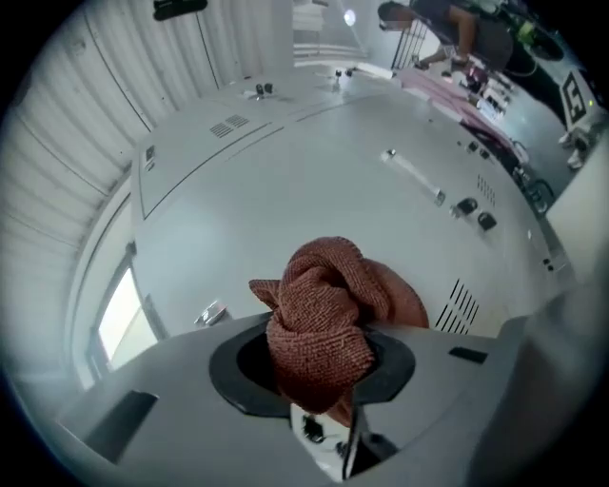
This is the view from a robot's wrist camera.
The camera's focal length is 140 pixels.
(1) how far the surface at (184,292) from the surface at (344,283)
In inches, please. Round it.
Solution: 6 inches
(2) Give me the range from the camera to the surface at (184,292). In inches, please. Round it.
Solution: 5 inches
(3) how far away is the surface at (208,220) from the camera in this shot
In inches, please. Round it.
Solution: 5 inches
(4) distance the surface at (309,225) and the surface at (427,301)
In inches, please. Round it.
Solution: 6 inches
(5) Answer this for the image: the surface at (232,168) closer to the camera than the surface at (427,301)?
Solution: no
(6) Who's farther from the camera here, the surface at (344,283) or the surface at (265,148)?
Solution: the surface at (265,148)
